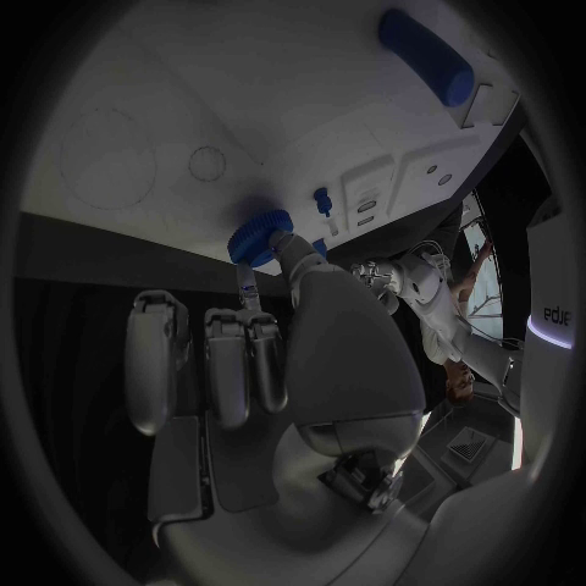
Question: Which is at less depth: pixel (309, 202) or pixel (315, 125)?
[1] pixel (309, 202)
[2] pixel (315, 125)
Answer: 2

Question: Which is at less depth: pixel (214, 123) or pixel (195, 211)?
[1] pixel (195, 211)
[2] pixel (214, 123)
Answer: 2

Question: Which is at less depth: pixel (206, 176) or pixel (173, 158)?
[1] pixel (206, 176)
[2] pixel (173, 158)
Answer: 2

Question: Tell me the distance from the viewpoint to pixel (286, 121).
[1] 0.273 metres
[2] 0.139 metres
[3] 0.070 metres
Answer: 3

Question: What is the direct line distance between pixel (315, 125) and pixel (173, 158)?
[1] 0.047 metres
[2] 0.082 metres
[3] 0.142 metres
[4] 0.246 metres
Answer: 2

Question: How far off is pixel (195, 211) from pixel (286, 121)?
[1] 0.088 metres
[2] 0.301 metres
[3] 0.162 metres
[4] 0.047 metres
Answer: 1

